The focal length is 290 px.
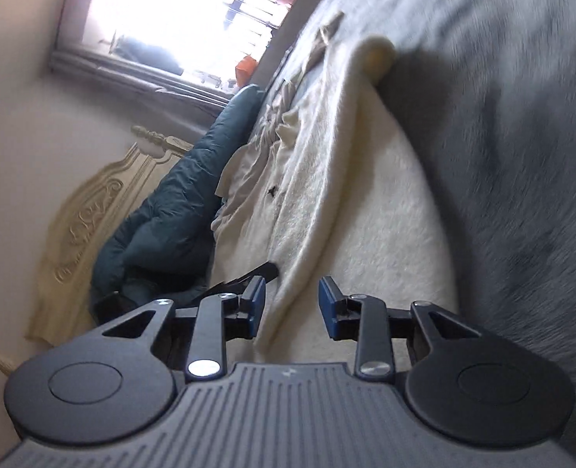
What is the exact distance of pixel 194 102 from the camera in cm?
206.6

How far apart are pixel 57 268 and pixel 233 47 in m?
2.544

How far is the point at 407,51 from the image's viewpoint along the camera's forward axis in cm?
23.7

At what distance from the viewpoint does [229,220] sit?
678mm

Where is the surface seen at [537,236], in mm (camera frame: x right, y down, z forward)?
(106, 3, 89)

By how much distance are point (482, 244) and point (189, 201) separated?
1.057 m

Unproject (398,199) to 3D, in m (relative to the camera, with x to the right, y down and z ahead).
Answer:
(0.071, -0.021, 0.177)

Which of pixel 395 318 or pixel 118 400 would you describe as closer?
pixel 118 400

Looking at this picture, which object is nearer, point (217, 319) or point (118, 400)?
point (118, 400)

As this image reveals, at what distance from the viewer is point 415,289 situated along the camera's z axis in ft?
0.465

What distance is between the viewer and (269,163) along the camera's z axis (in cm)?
61.9

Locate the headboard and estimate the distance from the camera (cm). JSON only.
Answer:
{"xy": [90, 216], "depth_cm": 135.7}

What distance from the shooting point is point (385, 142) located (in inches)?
8.04

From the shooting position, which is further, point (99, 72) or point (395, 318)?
point (99, 72)

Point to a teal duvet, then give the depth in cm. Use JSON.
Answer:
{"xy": [160, 224], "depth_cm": 99.3}

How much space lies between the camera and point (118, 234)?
1.215 metres

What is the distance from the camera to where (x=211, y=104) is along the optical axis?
207.2 centimetres

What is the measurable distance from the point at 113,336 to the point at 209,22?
10.285 feet

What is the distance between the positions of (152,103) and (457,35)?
8.181ft
